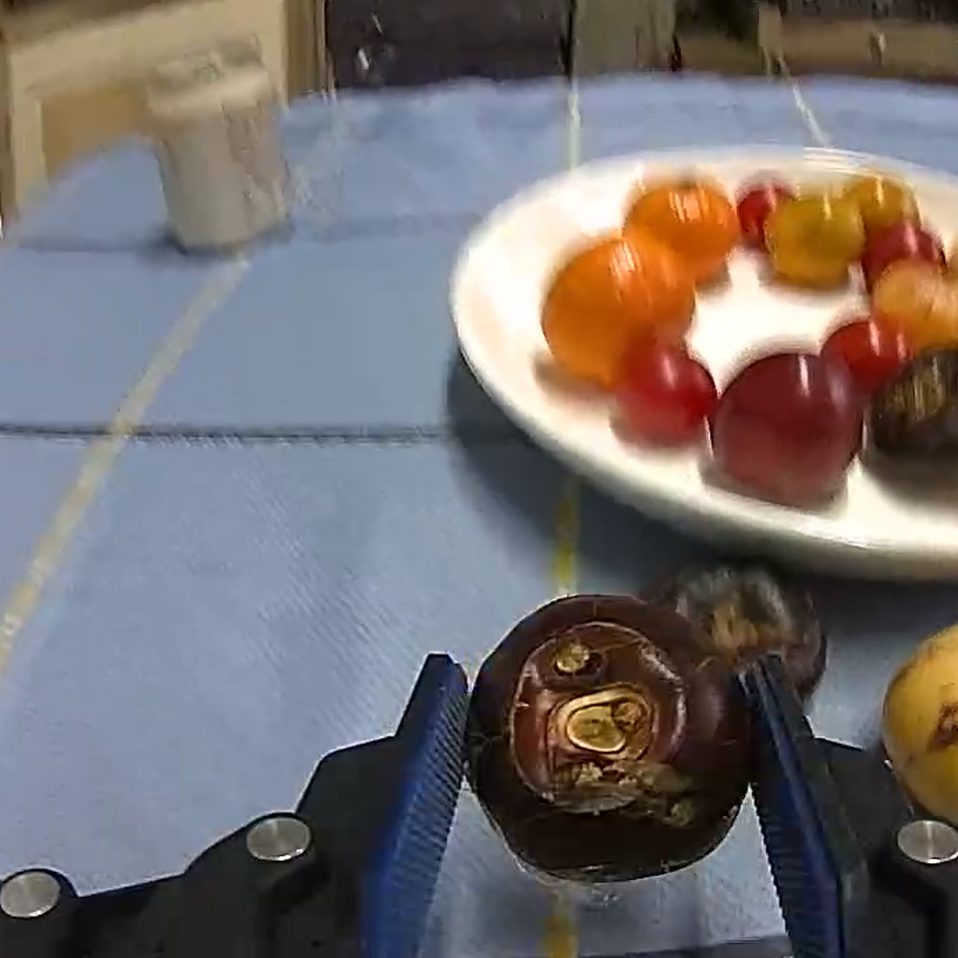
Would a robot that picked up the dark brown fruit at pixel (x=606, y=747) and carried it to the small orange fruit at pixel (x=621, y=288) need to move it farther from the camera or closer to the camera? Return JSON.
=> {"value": "farther"}
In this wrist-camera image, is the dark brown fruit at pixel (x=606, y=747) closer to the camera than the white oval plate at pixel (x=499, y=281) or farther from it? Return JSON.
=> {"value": "closer"}
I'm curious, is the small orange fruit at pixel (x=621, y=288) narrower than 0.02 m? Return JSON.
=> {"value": false}
